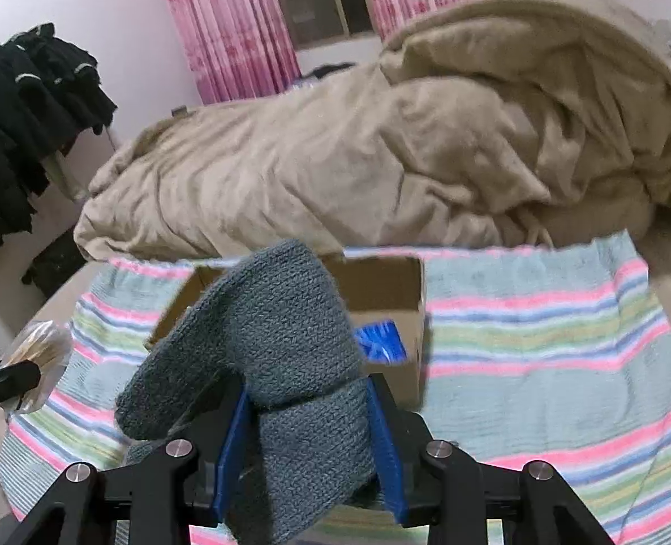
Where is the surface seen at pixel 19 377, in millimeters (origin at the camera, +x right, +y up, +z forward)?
(-186, -60, 135)

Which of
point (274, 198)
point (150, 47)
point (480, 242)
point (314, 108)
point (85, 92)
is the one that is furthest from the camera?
point (150, 47)

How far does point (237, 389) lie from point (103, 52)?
263.3 cm

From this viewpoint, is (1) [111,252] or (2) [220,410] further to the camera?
(1) [111,252]

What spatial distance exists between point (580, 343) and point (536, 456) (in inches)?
5.53

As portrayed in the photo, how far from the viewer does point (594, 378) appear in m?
0.241

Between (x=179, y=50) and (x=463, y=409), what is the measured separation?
3.237 meters

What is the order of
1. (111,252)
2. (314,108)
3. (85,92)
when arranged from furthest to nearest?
(85,92)
(111,252)
(314,108)

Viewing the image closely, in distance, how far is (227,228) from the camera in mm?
528

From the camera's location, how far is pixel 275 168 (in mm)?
498

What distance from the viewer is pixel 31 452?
0.861ft

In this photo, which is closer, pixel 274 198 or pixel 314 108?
pixel 274 198

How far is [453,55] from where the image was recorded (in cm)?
37.2

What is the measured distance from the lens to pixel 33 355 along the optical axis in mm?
152

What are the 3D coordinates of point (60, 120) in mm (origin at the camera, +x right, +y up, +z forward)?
(-1256, 740, 1132)

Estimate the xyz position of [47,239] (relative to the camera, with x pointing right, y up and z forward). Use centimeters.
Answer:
(-155.6, 20.7, 141.8)

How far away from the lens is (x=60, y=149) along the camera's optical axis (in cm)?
122.3

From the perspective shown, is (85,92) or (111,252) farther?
(85,92)

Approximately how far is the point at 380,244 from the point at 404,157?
0.113 meters

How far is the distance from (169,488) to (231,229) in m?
0.495

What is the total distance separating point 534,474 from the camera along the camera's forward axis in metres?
0.064

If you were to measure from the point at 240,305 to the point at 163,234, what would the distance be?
0.545 metres

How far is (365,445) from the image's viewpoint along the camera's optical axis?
10.4 cm
